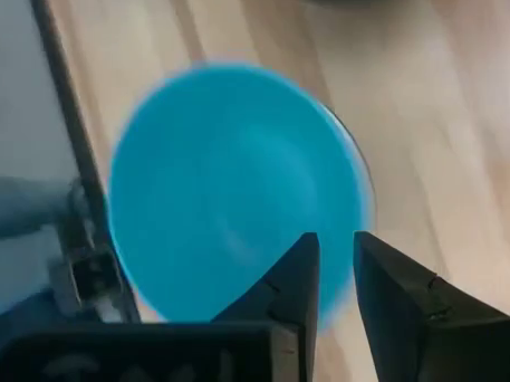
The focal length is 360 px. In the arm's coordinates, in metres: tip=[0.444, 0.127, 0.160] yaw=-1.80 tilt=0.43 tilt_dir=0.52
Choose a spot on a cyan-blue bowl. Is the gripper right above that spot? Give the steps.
Cyan-blue bowl: at (238, 169)
Where the gripper would land: (381, 196)
Offset right in the picture ≈ -0.085 m
Offset up in the picture ≈ 0.021 m
Picture right, in the arm's axes = (cos(yaw), sin(yaw)) = (cos(-1.80), sin(-1.80)) = (-0.227, -0.974)
Picture up, in the arm's axes = (-sin(yaw), cos(yaw)) = (0.974, -0.227)
Move = offset right * picture right + offset up * picture up = -0.085 * (-0.227, -0.974) + 0.021 * (0.974, -0.227) = (0.040, 0.078) m
New position = tip + move = (0.444, 0.127) + (0.040, 0.078) = (0.484, 0.205) m
Distance to move = sqrt(0.040^2 + 0.078^2) = 0.088 m
Lined up (within 0.02 m)? 0.088 >= 0.02, so no
